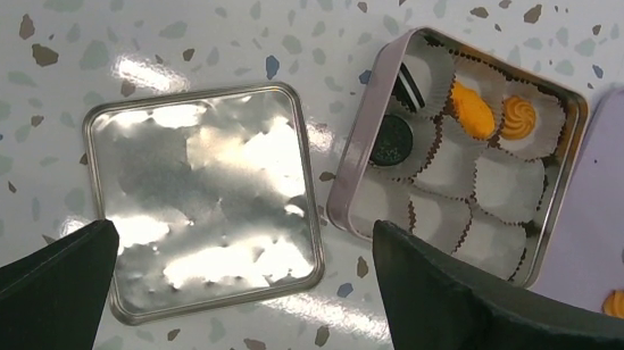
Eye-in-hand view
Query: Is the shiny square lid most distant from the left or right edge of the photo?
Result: right
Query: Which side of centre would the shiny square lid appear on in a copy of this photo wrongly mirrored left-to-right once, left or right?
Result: right
